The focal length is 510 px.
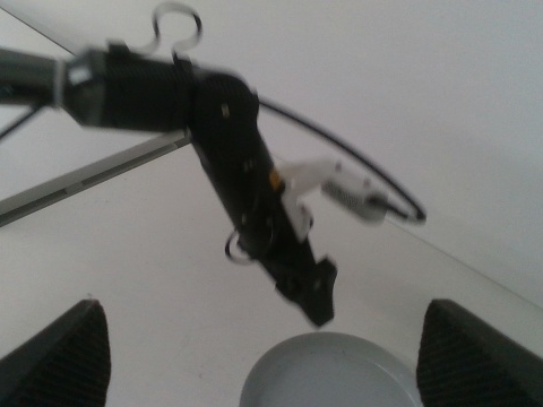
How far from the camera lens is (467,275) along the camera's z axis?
682mm

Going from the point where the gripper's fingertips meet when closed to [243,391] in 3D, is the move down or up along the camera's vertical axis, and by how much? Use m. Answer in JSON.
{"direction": "down", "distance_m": 0.151}

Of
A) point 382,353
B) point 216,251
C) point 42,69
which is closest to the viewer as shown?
point 42,69

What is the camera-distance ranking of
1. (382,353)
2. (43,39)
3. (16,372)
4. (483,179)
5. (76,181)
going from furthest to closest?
(43,39), (76,181), (483,179), (382,353), (16,372)

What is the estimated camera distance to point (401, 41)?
2.030 ft

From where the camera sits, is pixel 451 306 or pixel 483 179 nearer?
pixel 451 306

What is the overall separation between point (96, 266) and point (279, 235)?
1.102ft

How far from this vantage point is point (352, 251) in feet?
2.31

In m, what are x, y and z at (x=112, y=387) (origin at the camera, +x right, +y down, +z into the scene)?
(-0.162, 0.188, 0.512)

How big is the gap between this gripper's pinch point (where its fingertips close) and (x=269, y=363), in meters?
0.42

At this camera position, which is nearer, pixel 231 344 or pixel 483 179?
pixel 231 344

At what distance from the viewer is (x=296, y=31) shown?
727 mm

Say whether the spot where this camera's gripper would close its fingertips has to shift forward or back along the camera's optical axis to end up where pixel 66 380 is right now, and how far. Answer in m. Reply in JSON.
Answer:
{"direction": "back", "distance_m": 0.029}

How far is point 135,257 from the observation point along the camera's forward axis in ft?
2.18

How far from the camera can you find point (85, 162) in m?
0.83

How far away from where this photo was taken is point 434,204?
2.243ft

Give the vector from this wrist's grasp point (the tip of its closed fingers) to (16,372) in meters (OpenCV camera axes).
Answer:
(-0.039, -0.005, -0.039)

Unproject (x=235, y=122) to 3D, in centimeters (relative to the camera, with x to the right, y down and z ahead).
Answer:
(-2.5, -5.7, 35.7)

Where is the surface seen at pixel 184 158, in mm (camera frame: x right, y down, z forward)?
(-147, -76, 858)

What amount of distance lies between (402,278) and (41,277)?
0.46 metres

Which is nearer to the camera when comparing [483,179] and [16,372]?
[16,372]

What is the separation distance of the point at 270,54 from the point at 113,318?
17.74 inches

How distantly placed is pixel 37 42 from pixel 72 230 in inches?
28.99

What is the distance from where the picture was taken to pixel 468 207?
65.0 centimetres

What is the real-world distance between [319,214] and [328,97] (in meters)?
0.17

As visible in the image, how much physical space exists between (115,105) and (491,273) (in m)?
0.53

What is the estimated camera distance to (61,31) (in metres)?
1.30
